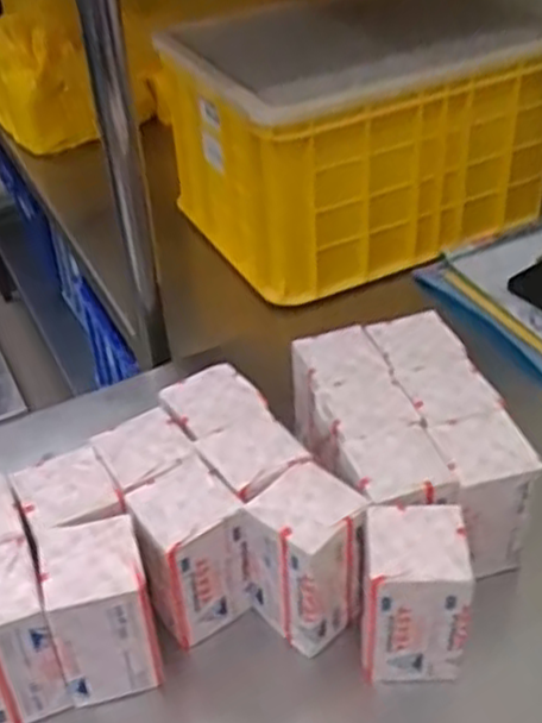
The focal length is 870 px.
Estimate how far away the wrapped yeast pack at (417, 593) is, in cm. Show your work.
Endpoints: (417, 505), (417, 680)
Actual size ≈ 12.3 cm
Size in the image = 680 - 505 = 175 px
Distance = focal length · actual size / size in the image = 870 · 12.3 / 175 = 61.1 cm
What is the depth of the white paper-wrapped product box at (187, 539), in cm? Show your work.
Endpoints: (174, 467), (219, 630)
Actual size ≈ 12.6 cm
Size in the image = √((219 - 174)² + (630 - 467)²) = 169 px
Distance = focal length · actual size / size in the image = 870 · 12.6 / 169 = 64.9 cm
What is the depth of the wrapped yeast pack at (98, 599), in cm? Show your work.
Endpoints: (79, 524), (114, 700)
Actual size ≈ 12.7 cm
Size in the image = √((114 - 79)² + (700 - 524)²) = 179 px
Distance = focal length · actual size / size in the image = 870 · 12.7 / 179 = 61.7 cm
